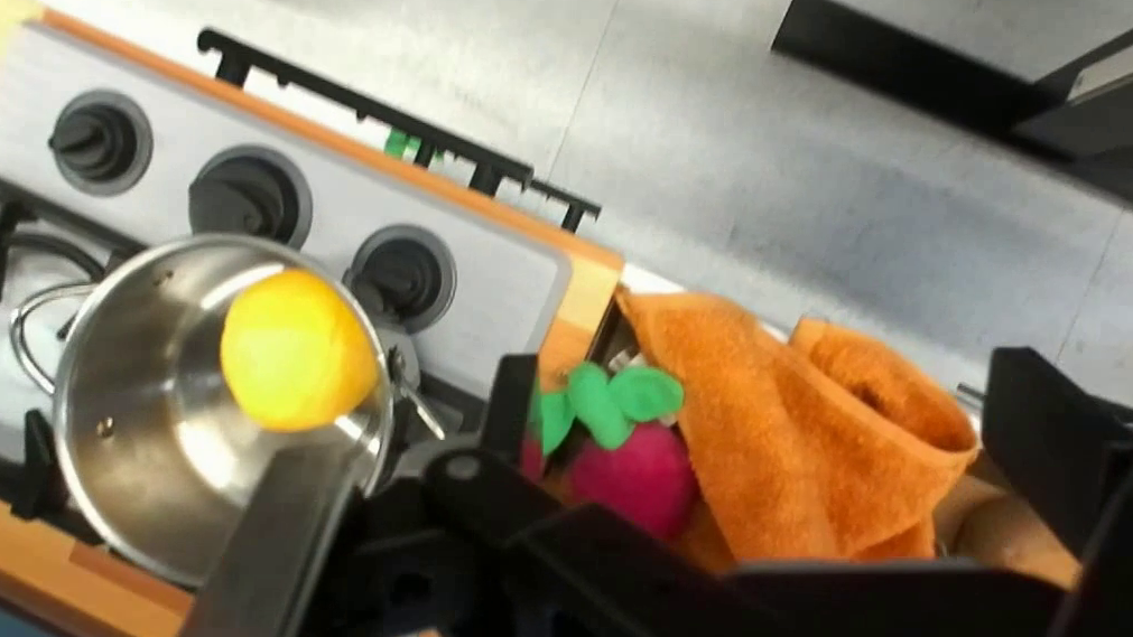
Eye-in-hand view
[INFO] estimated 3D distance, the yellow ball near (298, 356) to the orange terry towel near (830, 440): 224 mm
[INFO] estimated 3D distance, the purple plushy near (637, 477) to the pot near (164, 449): 198 mm
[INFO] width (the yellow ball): 54 mm
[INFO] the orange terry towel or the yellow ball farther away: the orange terry towel
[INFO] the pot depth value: 342 mm
